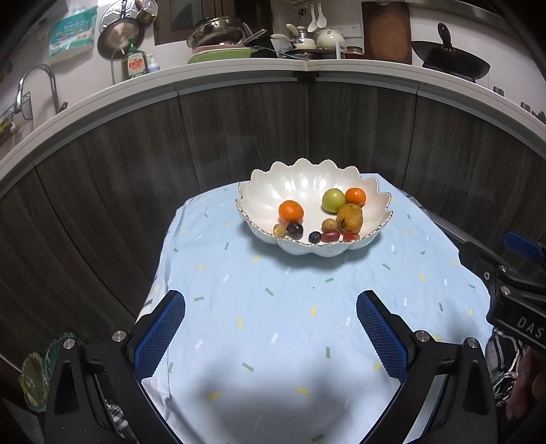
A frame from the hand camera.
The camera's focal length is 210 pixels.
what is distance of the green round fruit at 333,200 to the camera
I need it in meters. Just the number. 0.38
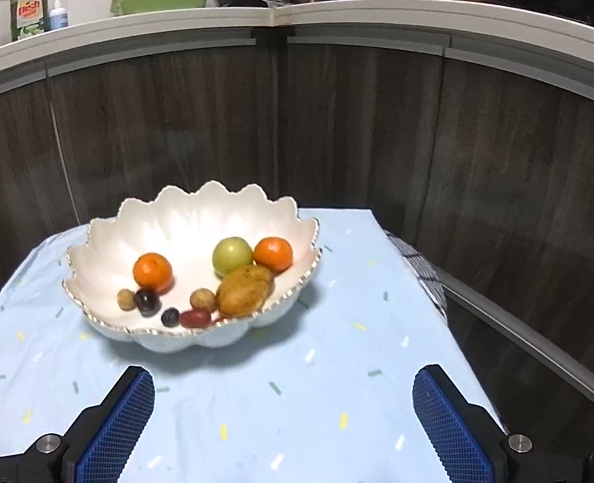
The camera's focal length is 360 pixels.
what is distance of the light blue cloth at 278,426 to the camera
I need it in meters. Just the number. 0.25
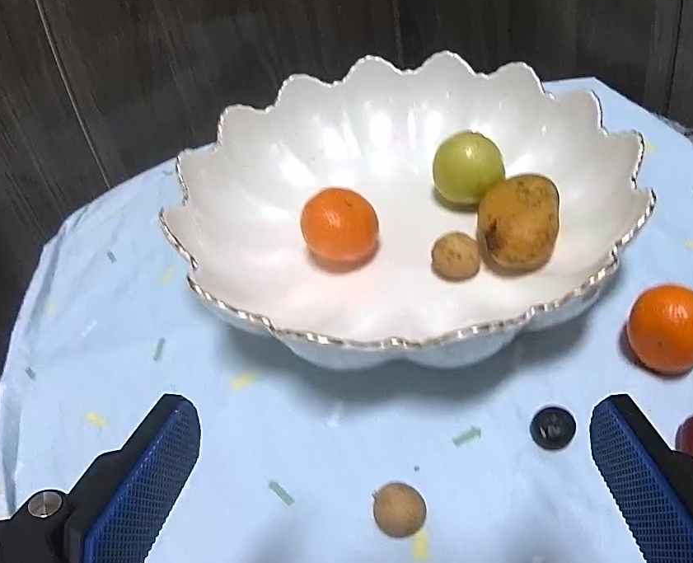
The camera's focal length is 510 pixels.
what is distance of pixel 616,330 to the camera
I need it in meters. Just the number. 0.24
